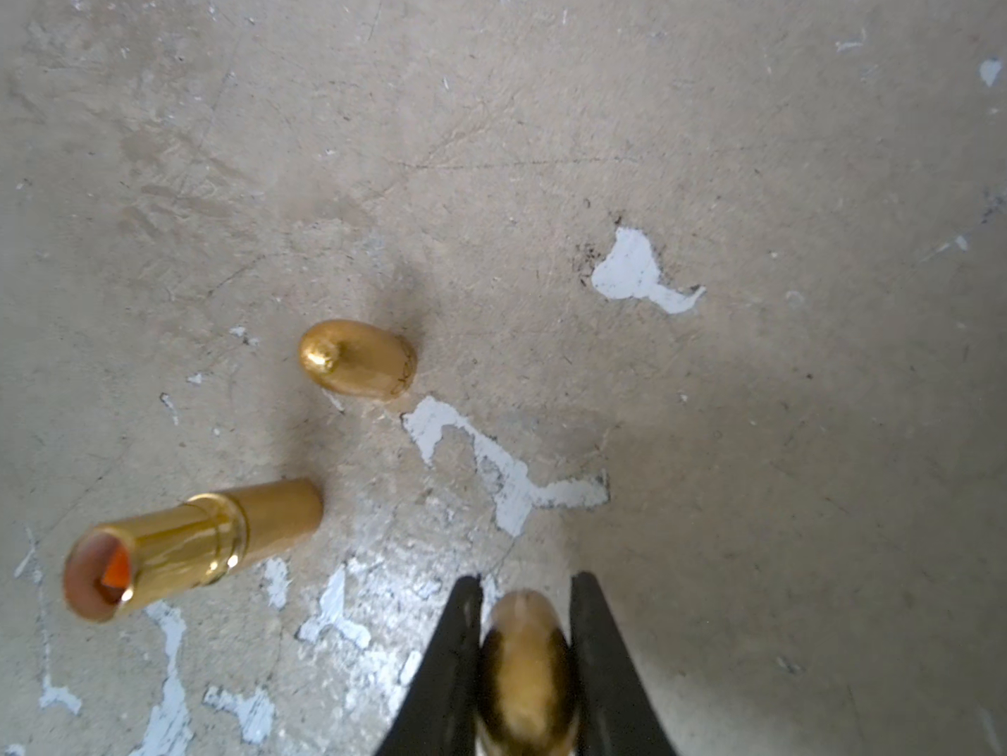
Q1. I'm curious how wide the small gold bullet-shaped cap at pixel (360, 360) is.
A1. Approximately 1.8 cm.

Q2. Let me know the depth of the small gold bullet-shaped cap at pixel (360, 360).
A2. 11.7 cm from the camera.

